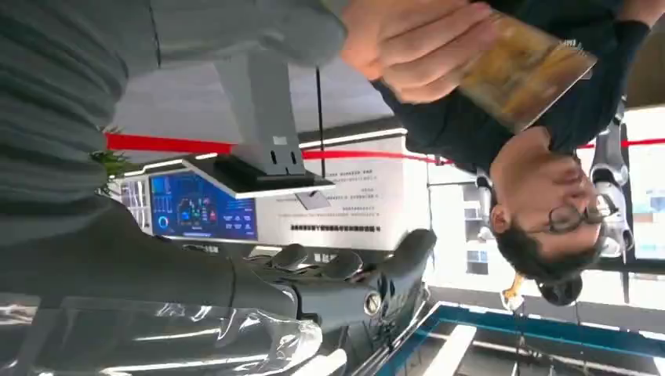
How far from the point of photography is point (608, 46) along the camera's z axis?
0.697 metres

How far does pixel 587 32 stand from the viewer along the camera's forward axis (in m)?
0.670

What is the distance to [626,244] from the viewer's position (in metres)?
1.362

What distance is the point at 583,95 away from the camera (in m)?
0.716

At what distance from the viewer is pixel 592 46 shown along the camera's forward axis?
2.250ft
